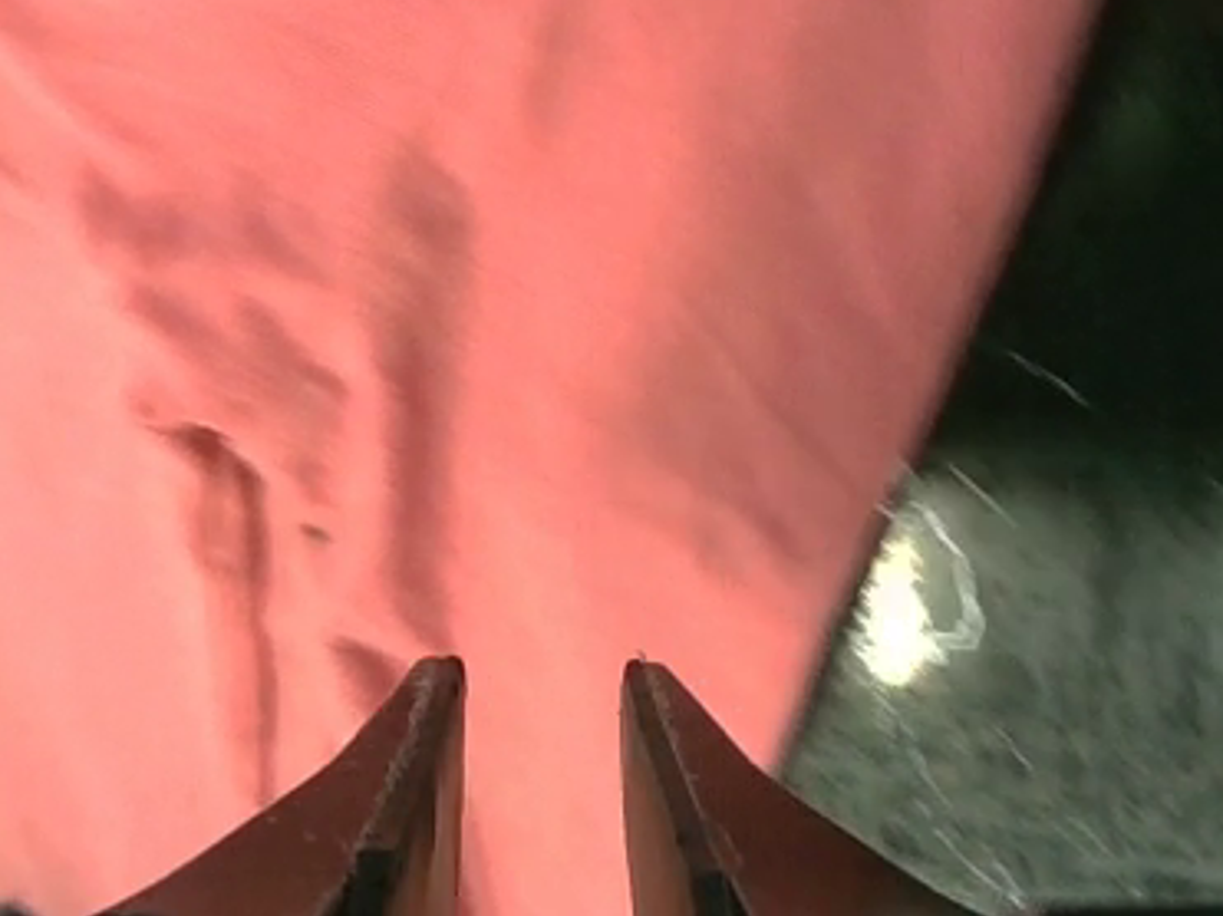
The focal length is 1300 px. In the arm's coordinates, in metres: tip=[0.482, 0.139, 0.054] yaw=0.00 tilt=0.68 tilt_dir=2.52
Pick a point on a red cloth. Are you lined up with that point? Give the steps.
Red cloth: pixel (390, 186)
Where the gripper would land if lowered vertically: (686, 552)
Error right in the image ≈ -0.043 m
Error up in the image ≈ 0.045 m
Image right, in the arm's axes = (cos(yaw), sin(yaw)) = (cos(0.00), sin(0.00)) = (1.000, 0.000)
Image up, in the arm's axes = (-sin(yaw), cos(yaw)) = (0.000, 1.000)
Move = error right × image right + error up × image up = -0.043 × (1.000, 0.000) + 0.045 × (0.000, 1.000) = (-0.043, 0.045) m
Goal = tip + move = (0.482, 0.139) + (-0.043, 0.045) = (0.439, 0.184) m
Distance to move = √((-0.043)² + 0.045²) = 0.062 m
Lined up (within 0.02 m)? 0.062 ≥ 0.02, so no
